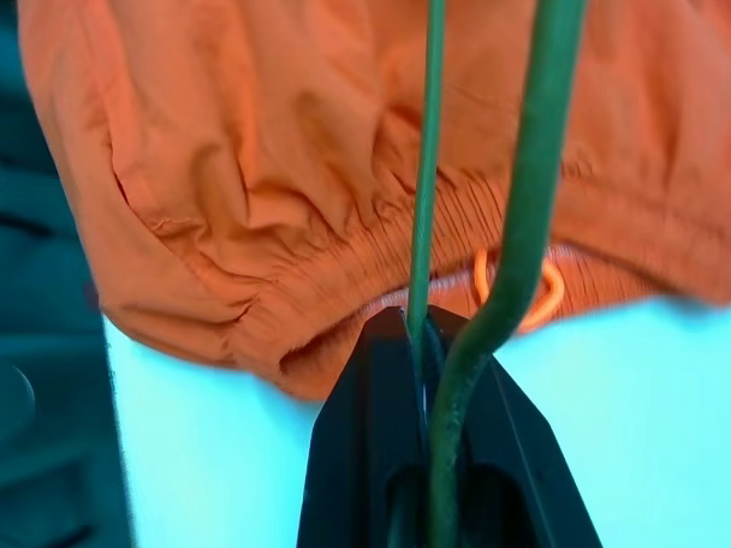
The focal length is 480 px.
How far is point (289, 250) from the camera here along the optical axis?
0.158 metres

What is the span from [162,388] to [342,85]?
0.119m

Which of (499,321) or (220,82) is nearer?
(499,321)

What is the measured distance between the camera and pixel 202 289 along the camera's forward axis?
0.497 feet

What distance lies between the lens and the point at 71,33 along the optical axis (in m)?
0.154

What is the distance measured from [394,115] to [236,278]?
0.074 metres

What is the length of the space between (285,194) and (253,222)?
0.014 metres

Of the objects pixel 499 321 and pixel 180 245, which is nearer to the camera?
pixel 499 321

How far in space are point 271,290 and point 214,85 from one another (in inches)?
2.67

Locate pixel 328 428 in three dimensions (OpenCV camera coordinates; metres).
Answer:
(-0.005, 0.021, 0.064)

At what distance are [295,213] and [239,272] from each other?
0.027 m

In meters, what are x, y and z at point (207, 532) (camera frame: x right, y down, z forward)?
(-0.054, 0.089, 0.161)

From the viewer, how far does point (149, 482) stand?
0.520 feet

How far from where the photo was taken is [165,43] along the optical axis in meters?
0.147

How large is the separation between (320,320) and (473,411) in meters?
0.092

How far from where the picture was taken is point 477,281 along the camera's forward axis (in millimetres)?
165

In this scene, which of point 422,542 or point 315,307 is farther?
point 315,307

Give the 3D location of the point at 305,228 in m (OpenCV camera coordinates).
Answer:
(-0.019, -0.015, 0.154)

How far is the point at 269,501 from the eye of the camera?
166mm

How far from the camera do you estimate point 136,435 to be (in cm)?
16.0

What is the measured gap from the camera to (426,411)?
0.225 feet
